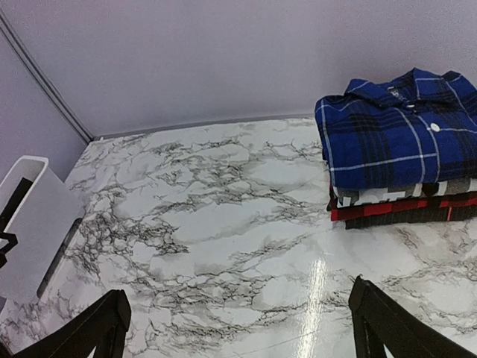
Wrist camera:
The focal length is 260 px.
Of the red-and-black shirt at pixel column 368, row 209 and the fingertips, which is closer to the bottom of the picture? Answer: The fingertips.
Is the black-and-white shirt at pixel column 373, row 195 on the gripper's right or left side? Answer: Right.
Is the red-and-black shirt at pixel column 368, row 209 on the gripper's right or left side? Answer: Right.
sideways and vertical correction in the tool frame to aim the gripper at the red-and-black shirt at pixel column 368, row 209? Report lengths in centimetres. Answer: Right 18.0 cm and down 8.6 cm.
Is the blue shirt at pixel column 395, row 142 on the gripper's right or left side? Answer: Right.
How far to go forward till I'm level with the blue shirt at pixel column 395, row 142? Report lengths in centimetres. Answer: ~17.1 cm.
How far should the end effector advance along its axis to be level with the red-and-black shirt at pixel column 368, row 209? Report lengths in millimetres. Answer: ~194 mm.
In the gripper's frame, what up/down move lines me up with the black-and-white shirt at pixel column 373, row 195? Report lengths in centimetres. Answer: Down 5.6 cm.
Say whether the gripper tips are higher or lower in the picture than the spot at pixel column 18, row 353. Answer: Higher.
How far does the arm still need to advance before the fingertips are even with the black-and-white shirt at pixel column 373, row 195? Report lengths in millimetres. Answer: ~181 mm.
